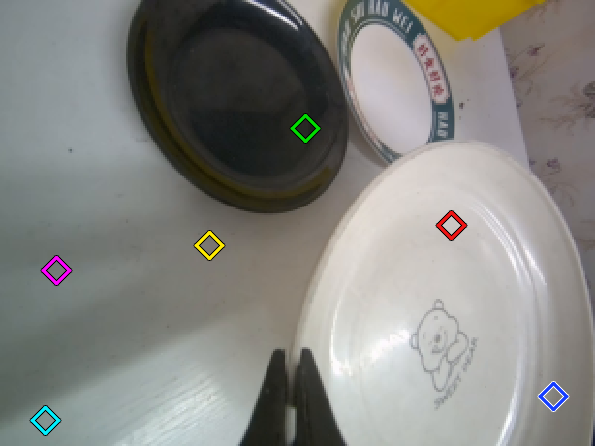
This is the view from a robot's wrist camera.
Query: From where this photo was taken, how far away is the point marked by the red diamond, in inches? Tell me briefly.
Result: 5.9 inches.
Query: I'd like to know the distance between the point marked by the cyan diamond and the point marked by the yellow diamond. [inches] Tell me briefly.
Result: About 3.9 inches.
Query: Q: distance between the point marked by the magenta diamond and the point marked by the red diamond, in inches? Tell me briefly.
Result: Best guess: 8.2 inches.
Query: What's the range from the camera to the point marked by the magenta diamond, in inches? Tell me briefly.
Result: 4.5 inches, roughly.
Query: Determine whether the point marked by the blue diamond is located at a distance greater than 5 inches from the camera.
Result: Yes.
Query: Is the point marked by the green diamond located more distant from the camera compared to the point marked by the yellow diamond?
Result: Yes.
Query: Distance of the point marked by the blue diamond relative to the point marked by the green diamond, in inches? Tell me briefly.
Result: Estimated: 8.9 inches.
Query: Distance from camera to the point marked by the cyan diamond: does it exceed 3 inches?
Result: Yes.
